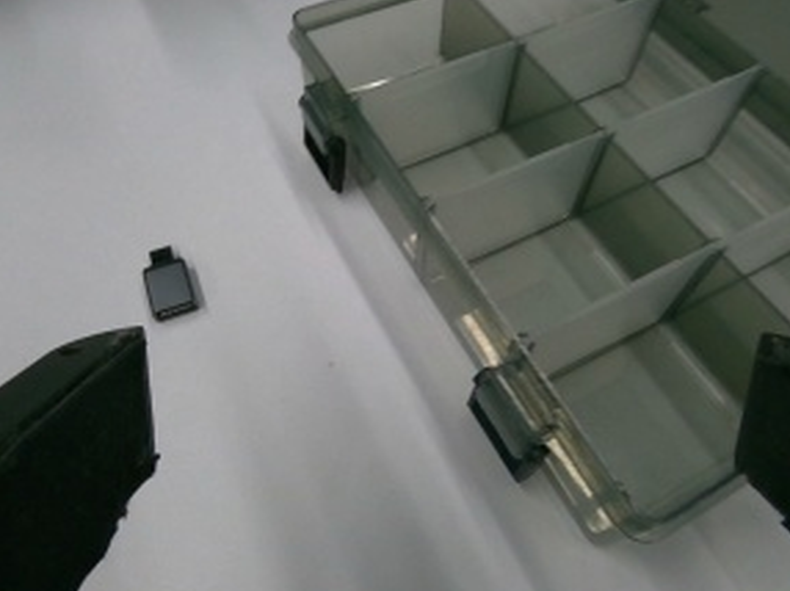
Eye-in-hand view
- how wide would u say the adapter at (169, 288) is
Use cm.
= 1.6
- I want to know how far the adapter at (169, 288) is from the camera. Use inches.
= 7.7
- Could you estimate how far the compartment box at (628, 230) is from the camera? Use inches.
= 7.5
